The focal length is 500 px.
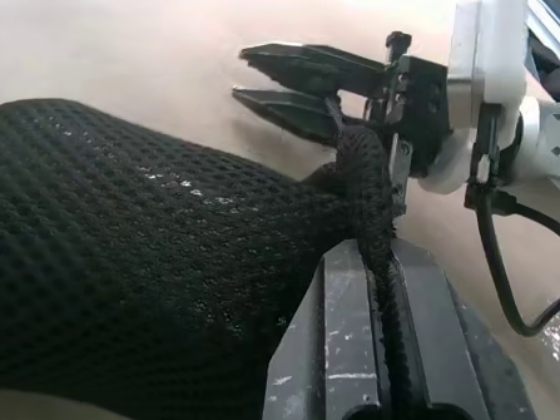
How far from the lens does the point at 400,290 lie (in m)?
0.074

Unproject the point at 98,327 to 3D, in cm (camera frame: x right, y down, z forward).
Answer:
(-3.6, 2.4, 10.2)

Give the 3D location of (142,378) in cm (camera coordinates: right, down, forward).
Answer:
(-2.8, 3.5, 10.4)

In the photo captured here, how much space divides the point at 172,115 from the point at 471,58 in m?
0.121

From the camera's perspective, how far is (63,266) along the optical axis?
104 millimetres

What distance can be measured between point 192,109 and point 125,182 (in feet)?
0.363

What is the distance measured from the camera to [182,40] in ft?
0.801

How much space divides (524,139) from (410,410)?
197 mm

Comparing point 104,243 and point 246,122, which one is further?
point 246,122

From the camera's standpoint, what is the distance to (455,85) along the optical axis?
7.22 inches

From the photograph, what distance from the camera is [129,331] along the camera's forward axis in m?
0.101

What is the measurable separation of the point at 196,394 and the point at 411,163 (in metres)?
0.165

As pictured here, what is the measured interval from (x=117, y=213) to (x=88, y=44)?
0.404 ft

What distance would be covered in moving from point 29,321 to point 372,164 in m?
0.077

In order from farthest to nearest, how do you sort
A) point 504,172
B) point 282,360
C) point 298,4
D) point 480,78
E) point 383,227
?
point 298,4, point 504,172, point 480,78, point 383,227, point 282,360

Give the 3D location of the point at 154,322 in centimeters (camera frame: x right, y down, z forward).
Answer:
(-2.4, 2.2, 9.9)

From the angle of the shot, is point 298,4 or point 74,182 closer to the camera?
point 74,182

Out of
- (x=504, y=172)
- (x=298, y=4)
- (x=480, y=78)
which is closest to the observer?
(x=480, y=78)

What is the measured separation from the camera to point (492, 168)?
0.198m

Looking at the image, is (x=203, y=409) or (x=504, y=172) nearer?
(x=203, y=409)

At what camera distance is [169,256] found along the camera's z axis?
10.2cm

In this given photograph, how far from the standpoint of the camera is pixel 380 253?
85 mm

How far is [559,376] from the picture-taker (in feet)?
0.845
